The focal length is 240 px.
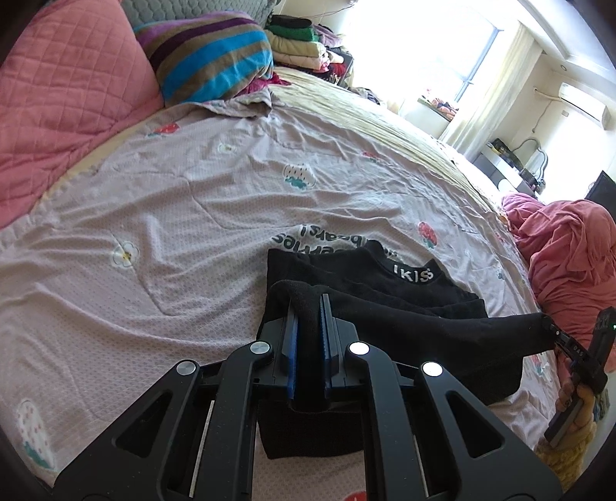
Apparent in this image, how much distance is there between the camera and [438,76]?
207.8 cm

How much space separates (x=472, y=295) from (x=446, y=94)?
3147 millimetres

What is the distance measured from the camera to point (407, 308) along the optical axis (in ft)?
0.90

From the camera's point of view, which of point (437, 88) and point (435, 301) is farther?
point (437, 88)

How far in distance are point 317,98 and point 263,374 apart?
1069mm

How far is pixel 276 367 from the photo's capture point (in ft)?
0.23

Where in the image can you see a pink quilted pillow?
[69,88]

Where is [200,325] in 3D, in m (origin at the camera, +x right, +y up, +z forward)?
(-0.095, -0.071, 0.187)

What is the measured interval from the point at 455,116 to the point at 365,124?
7.574ft

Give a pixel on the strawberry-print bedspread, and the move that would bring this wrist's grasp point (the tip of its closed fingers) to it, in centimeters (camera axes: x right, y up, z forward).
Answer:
[193, 200], offset (-14.9, 9.3, 15.0)

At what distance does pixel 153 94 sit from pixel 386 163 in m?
0.63

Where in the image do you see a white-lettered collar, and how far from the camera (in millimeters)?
[412, 274], 331 millimeters

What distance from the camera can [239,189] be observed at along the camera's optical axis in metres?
0.32

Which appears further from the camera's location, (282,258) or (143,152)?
(143,152)

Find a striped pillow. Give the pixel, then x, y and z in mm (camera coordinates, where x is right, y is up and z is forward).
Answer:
[208, 57], at (-247, 468, 412)

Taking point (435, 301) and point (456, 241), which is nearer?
point (435, 301)

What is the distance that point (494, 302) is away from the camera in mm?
404

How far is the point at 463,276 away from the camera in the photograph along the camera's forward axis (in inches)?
16.14

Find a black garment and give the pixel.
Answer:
[404,331]

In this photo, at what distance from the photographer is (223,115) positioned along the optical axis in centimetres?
45.3

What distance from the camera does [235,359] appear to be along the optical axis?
0.229 feet

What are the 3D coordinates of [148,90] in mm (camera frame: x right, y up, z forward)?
(-365, 355, 362)
